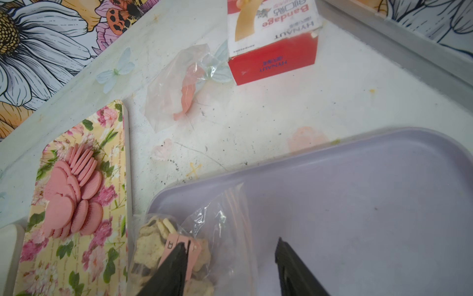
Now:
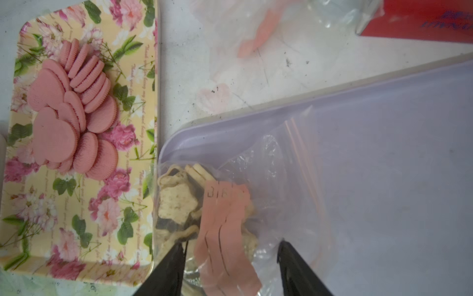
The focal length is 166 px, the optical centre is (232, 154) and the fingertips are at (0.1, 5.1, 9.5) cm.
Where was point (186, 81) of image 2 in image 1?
[145, 145]
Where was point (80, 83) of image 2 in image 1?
[77, 168]
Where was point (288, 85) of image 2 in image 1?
[205, 125]
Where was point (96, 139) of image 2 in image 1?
[87, 203]
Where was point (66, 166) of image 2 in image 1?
[65, 230]
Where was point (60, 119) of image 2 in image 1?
[63, 197]
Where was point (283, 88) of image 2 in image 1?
[203, 128]
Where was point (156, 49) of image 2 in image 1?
[124, 132]
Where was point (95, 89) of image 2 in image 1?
[86, 169]
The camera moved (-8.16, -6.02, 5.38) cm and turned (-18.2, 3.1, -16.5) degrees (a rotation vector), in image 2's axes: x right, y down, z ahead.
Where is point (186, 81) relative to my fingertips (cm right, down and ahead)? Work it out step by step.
In image 1: (145, 145)
Lens distortion: small
Without the rotation = (145, 145) rotated by (18.2, -3.1, 16.5) degrees = (139, 59)
Parallax in x = 139 - 186 = -47 px
Pixels from centre = 139 - 232 = -93 px
Depth = (focal length · move right - pixels from centre · move ahead) / parallax = (166 · (-8.16) - (-93) · 5.38) / (-47) = (-1354.56 - (-500.34)) / (-47) = -854.22 / (-47) = 18.2 cm
Right of the camera ≈ -5.0 cm
Down from the camera ≈ -7.4 cm
Offset = (right, down, depth) - fingertips = (-5.0, -7.4, 18.2) - (0.1, 5.1, 9.5) = (-5.1, -12.5, 8.7) cm
Between the fingers? no
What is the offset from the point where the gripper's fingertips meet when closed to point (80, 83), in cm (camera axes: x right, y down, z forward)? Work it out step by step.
In image 1: (77, 168)
Lens distortion: small
Without the rotation = (77, 168) rotated by (18.2, -3.1, 16.5) degrees = (58, 62)
Parallax in x = 58 - 80 = -22 px
Pixels from centre = 58 - 232 = -174 px
Depth = (focal length · move right - pixels from centre · move ahead) / parallax = (166 · (-8.16) - (-174) · 5.38) / (-22) = (-1354.56 - (-936.12)) / (-22) = -418.44 / (-22) = 19.0 cm
Right of the camera ≈ -17.5 cm
Down from the camera ≈ -7.6 cm
Offset = (right, down, depth) - fingertips = (-17.5, -7.6, 19.0) - (0.1, 5.1, 9.5) = (-17.6, -12.7, 9.5) cm
Between the fingers? no
